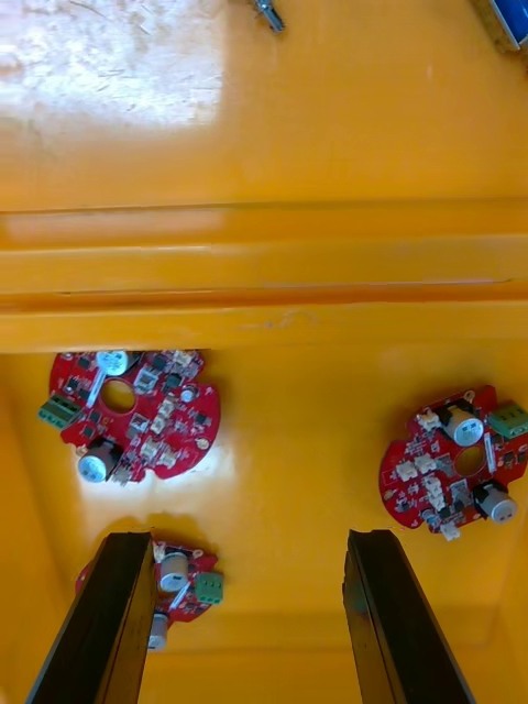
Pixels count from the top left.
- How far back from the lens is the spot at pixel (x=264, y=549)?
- Somewhere near 0.276 m.
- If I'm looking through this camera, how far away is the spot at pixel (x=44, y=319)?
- Depth: 0.146 m.
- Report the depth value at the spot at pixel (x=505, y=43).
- 0.164 m, roughly.
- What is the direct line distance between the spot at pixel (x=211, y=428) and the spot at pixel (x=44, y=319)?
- Roughly 0.104 m.
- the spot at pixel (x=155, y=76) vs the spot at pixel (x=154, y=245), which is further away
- Looks like the spot at pixel (x=155, y=76).
